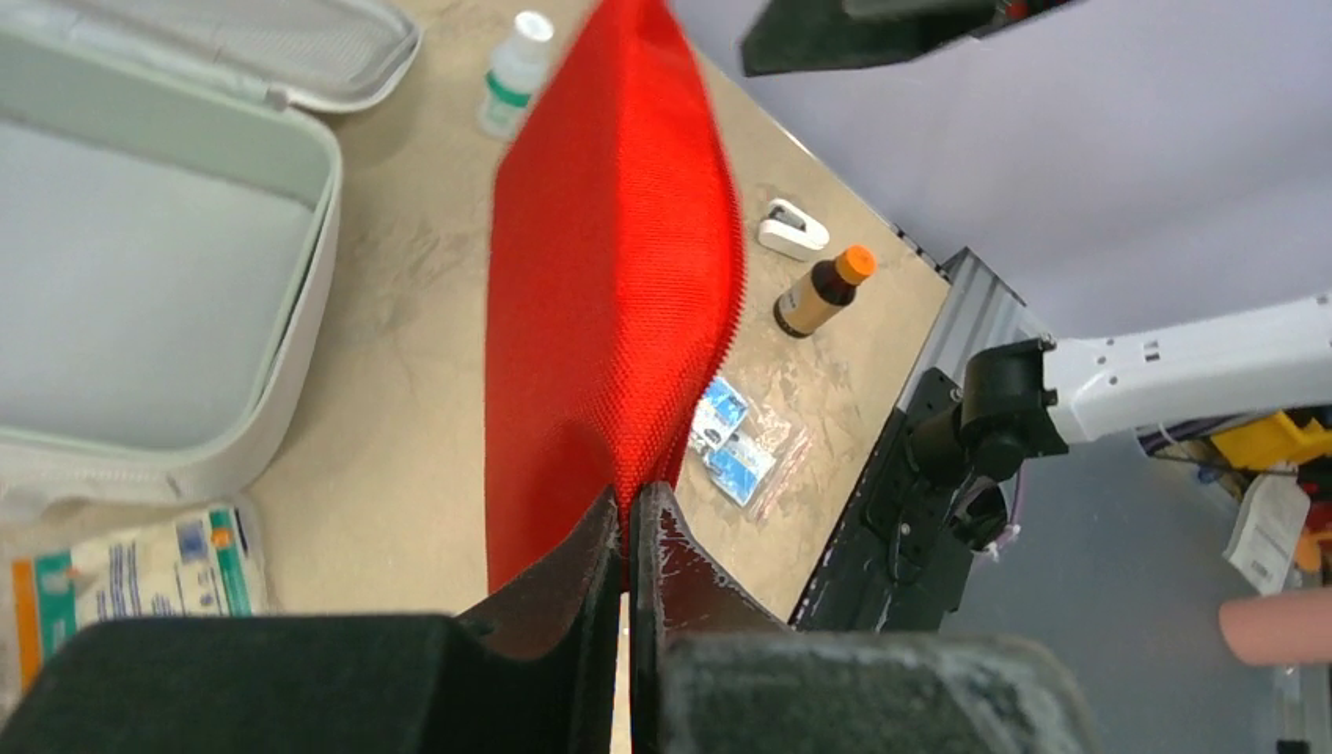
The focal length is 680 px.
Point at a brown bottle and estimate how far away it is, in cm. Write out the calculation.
Location: (820, 294)
Edges: (782, 329), (867, 251)
Apparent size = sqrt((867 - 782)**2 + (329 - 251)**2) = 115 px
True size ~ 10.3 cm
Depth = focal length * true size / apparent size = 680 * 10.3 / 115 = 60.9 cm
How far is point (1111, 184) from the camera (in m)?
0.649
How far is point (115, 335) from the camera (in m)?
0.375
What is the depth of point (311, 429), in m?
0.406
